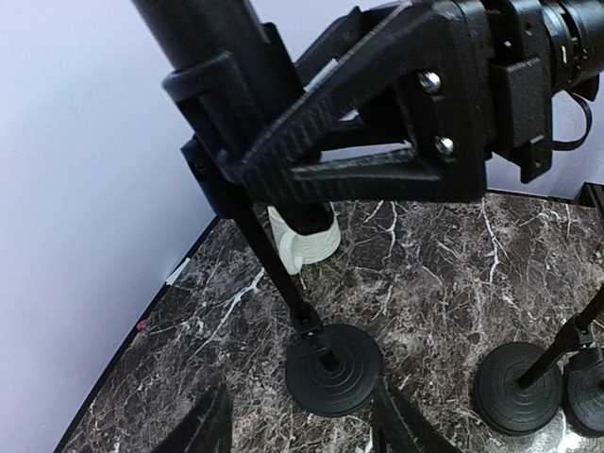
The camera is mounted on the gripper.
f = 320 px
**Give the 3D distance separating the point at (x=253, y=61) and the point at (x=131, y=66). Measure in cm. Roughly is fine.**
46 cm

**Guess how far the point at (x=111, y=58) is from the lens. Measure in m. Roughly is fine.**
0.38 m

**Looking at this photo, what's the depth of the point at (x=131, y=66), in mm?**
418 mm

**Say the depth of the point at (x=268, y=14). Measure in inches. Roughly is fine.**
20 in

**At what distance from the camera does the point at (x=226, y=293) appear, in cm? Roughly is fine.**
48 cm

